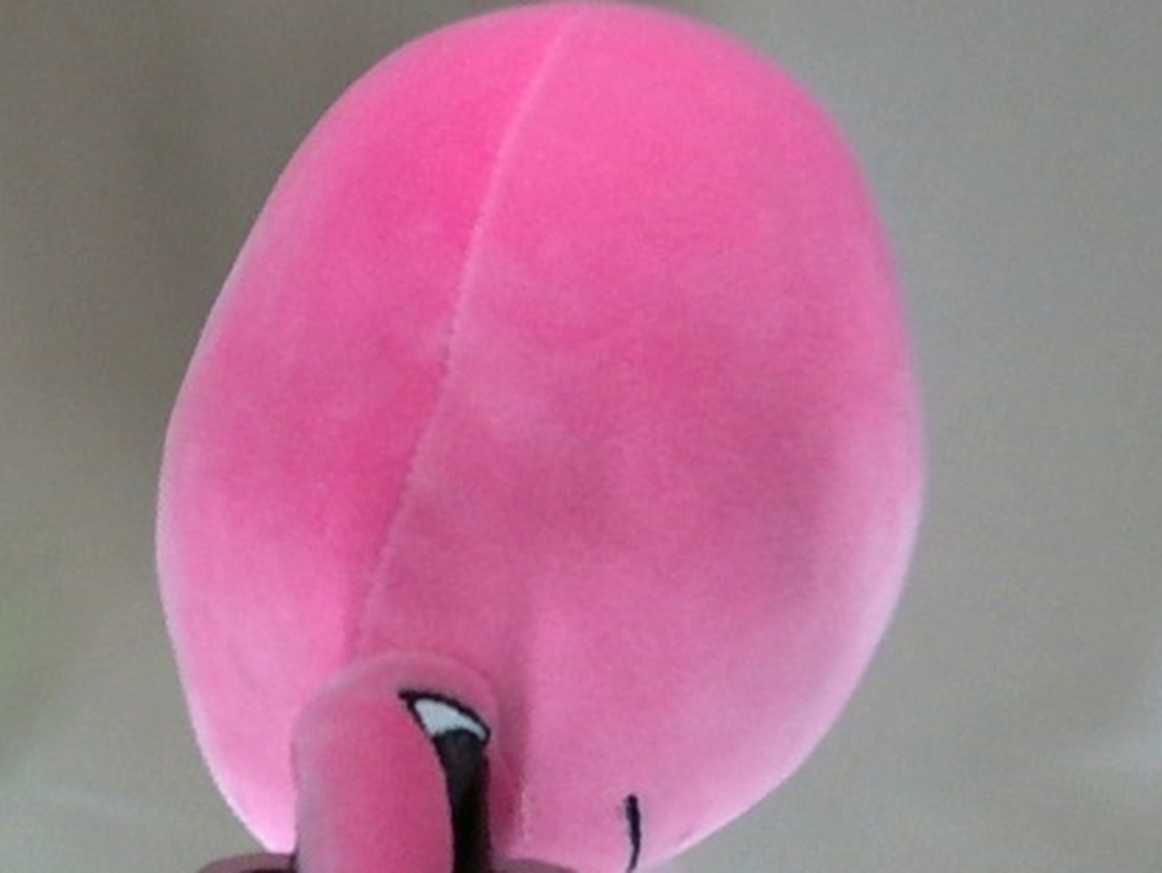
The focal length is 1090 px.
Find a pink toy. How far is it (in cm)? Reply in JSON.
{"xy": [545, 467], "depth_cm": 17.1}
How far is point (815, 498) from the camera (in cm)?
18.1
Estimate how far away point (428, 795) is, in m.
0.137
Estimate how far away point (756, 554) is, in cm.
17.9
